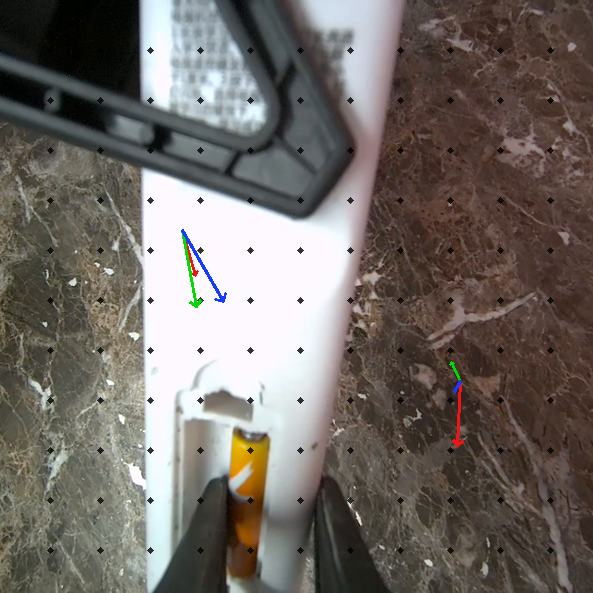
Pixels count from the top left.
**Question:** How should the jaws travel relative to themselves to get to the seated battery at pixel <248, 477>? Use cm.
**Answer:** 0.4 centimetres left, then 1.8 centimetres up, then 0.7 centimetres back

